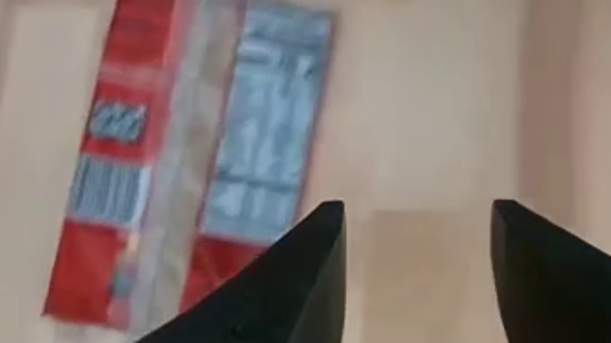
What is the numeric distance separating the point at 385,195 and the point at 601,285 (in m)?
0.196

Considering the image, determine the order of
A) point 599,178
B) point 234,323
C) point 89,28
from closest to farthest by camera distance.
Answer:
1. point 234,323
2. point 599,178
3. point 89,28

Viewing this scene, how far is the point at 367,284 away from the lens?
265 mm

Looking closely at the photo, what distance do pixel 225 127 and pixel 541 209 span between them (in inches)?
5.70

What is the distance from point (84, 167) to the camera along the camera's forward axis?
0.873 feet

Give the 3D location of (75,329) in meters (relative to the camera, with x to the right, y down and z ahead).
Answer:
(-0.100, 0.069, 0.279)

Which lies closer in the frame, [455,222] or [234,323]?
[234,323]

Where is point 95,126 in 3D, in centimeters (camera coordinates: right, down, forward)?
(-9.0, -2.0, 26.6)

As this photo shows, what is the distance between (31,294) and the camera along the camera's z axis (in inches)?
11.12

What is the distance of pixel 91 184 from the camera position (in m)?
0.265

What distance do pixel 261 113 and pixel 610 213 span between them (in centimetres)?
16.2

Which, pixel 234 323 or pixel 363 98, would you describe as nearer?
pixel 234 323

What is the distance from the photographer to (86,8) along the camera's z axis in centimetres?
28.9

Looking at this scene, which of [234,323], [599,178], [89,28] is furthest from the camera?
[89,28]

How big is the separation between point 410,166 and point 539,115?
0.209 feet

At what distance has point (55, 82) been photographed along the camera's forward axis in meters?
0.288

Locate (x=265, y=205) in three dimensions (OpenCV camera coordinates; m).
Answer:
(-0.016, 0.014, 0.261)

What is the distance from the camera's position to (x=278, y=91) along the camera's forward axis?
0.860ft

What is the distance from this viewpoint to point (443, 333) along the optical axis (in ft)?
0.853

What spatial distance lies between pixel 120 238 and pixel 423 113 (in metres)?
0.143

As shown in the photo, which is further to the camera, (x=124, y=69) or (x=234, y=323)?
(x=124, y=69)

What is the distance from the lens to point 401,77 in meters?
0.269

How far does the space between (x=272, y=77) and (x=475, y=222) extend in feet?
0.365
